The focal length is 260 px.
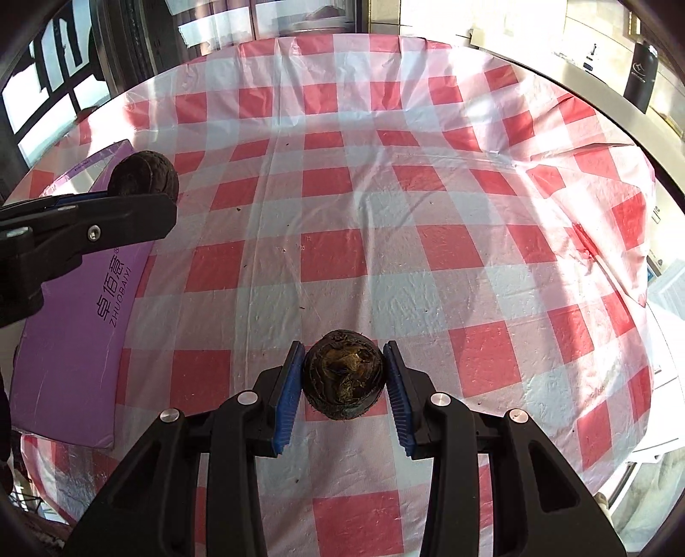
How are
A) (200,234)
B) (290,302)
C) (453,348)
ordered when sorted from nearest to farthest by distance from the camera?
1. (453,348)
2. (290,302)
3. (200,234)

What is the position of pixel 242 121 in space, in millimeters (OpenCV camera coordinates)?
(-168, -273, 357)

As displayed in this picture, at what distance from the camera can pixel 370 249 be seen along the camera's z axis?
0.777ft

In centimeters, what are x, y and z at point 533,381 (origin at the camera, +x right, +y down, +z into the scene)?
(15.7, 8.0, 16.6)

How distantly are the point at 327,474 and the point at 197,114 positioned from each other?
1.649ft

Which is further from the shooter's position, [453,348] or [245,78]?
[245,78]

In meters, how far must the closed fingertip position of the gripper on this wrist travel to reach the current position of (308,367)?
0.028

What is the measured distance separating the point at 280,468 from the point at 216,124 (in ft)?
1.554

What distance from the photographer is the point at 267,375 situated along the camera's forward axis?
9.3 cm

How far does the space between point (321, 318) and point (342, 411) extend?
0.107 metres

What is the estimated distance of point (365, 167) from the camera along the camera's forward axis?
0.310m

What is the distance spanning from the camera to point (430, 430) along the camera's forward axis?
0.067 meters

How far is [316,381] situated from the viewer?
0.102 meters

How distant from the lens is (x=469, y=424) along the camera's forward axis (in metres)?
0.064

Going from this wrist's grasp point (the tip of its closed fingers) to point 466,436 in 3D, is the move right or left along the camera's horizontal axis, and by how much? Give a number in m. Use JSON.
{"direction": "right", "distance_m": 0.033}

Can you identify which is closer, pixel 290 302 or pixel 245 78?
pixel 290 302

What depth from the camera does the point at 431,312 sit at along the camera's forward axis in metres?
0.203

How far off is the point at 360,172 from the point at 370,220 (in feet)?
0.282

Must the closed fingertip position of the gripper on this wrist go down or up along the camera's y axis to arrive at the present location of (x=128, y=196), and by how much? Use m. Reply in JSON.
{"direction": "up", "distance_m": 0.068}

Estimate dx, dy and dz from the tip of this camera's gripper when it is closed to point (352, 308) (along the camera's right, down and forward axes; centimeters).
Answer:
(0.5, -1.8, 7.7)

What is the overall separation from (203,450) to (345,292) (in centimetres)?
16.5

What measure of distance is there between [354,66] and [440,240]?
0.326 meters

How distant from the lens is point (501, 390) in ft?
0.544

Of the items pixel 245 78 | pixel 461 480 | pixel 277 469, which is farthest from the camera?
pixel 245 78

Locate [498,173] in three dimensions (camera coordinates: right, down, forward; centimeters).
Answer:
(22.9, -16.4, 31.6)

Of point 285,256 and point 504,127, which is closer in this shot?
point 285,256

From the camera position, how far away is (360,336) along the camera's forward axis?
0.117m
